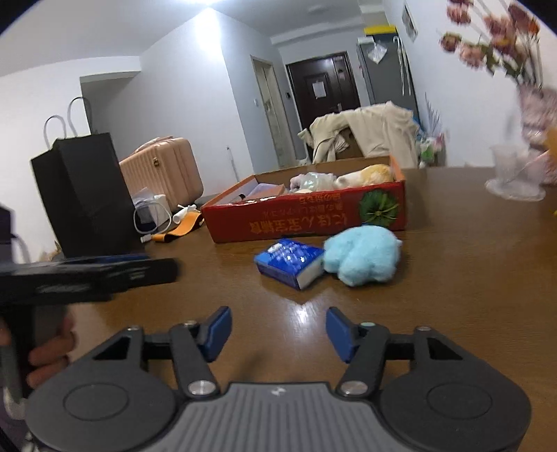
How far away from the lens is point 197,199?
894 mm

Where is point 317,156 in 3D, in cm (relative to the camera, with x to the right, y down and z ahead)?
(17.9, -44.5, 115.7)

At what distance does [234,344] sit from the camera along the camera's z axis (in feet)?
0.75

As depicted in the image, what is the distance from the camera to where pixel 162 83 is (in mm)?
2652

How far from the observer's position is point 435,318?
189mm

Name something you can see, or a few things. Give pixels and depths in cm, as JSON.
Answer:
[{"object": "cream coat", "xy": [369, 134], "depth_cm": 105.1}, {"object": "pink suitcase", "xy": [164, 170], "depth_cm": 69.5}, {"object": "black paper bag", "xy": [84, 195], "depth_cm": 43.6}]

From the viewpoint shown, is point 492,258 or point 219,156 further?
point 219,156

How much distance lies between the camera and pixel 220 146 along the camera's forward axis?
2896mm

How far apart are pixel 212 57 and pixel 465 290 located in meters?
3.27

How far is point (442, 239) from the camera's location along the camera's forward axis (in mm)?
291

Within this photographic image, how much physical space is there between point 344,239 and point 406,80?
3.00 metres

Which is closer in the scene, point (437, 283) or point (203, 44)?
point (437, 283)

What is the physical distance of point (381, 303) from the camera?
0.23 metres

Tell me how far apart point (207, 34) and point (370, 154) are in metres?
2.72

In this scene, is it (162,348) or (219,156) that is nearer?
(162,348)

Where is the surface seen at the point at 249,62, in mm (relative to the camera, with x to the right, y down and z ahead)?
(-412, -2605, 2845)

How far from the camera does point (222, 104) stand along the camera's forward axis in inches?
102.86

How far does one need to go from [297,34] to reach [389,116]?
13.073ft
